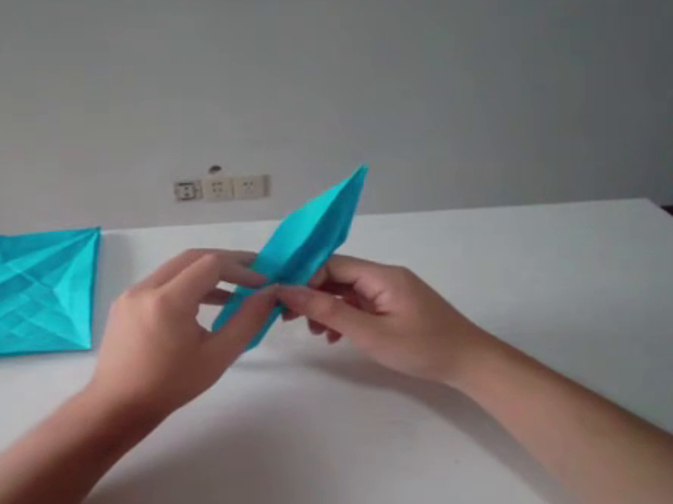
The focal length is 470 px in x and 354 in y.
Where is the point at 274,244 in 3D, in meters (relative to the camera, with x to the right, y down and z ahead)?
(-0.038, -0.006, 0.292)

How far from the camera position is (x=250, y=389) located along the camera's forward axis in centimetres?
31.1

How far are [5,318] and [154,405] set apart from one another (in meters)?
0.231

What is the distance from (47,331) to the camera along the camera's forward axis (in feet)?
1.086

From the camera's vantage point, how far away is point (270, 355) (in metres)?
0.351

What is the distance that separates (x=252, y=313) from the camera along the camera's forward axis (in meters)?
0.269

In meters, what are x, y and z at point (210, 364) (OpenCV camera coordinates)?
(-0.069, 0.082, 0.246)

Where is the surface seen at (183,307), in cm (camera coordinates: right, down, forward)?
(-7.9, 3.7, 23.5)

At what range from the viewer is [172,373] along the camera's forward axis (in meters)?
0.227

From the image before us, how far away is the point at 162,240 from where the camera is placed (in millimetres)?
489

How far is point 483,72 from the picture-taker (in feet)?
5.024

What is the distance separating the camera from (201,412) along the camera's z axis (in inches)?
11.23

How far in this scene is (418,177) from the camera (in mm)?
1465
